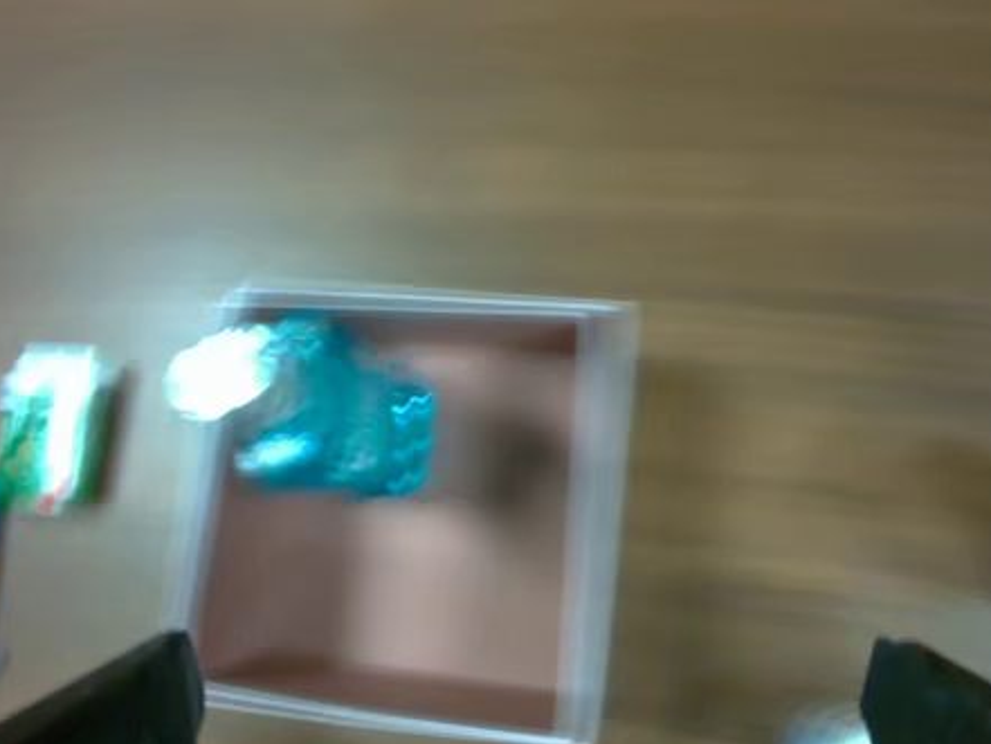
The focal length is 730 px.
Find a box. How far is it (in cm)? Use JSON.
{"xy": [405, 614], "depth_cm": 41.0}
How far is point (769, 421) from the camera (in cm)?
40.3
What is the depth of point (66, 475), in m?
0.432
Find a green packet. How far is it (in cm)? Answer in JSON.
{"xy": [55, 392], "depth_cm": 43.3}
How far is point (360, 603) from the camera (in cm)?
41.4
